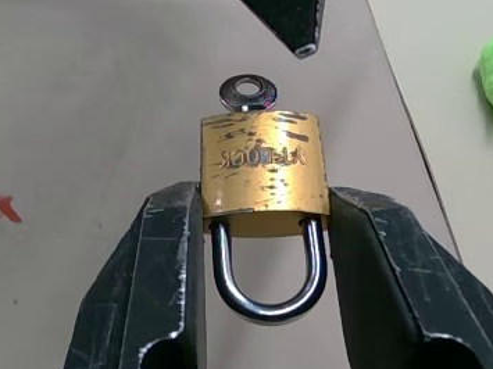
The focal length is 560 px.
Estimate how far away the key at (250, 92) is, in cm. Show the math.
True span ≈ 1.2 cm
Endpoints: (220, 92), (277, 92)
Span in pixels = 277 − 220 = 57 px
Depth = focal length × true span ÷ span in pixels = 560 × 1.2 ÷ 57 = 11.8 cm
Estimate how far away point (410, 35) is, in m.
0.376
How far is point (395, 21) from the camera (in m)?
0.380
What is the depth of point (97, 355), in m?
0.062
